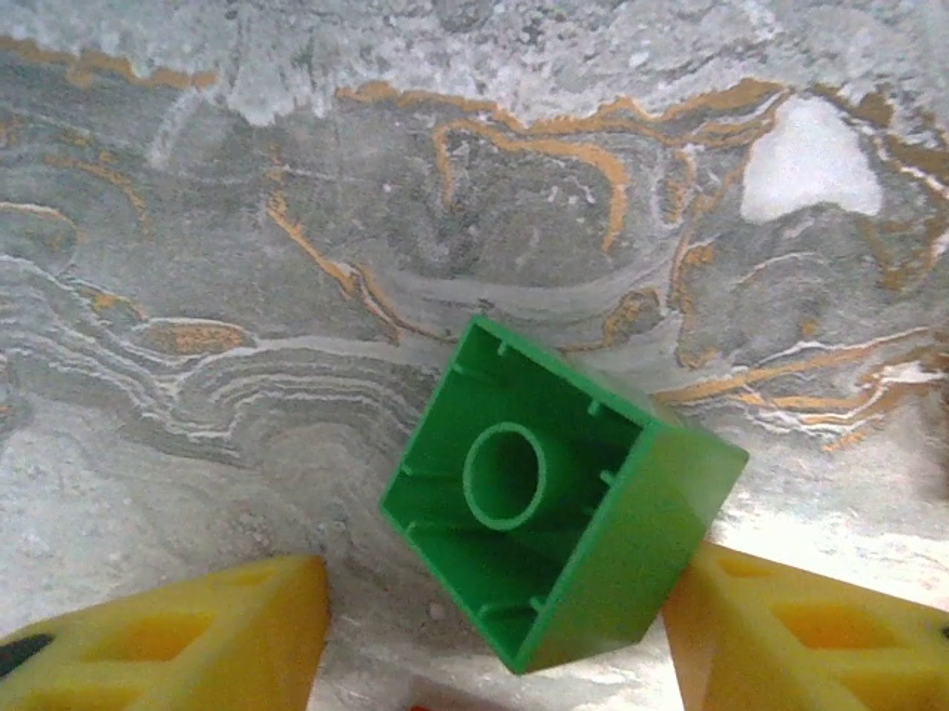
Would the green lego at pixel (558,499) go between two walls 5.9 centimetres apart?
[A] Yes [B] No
A
